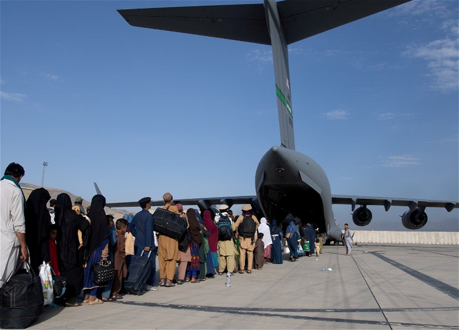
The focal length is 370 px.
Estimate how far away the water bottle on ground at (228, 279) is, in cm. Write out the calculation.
Edges: (228, 272), (228, 287)
Real size ≈ 24.8 cm
Apparent size = 287 − 272 = 15 px
Depth = focal length × real size ÷ apparent size = 370 × 24.8 ÷ 15 = 611.7 cm
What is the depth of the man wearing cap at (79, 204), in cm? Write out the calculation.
Edges: (79, 196), (83, 214)
Real size ≈ 26.0 cm
Apparent size = √((83 − 79)² + (214 − 196)²) = 18 px
Depth = focal length × real size ÷ apparent size = 370 × 26.0 ÷ 18 = 534.4 cm
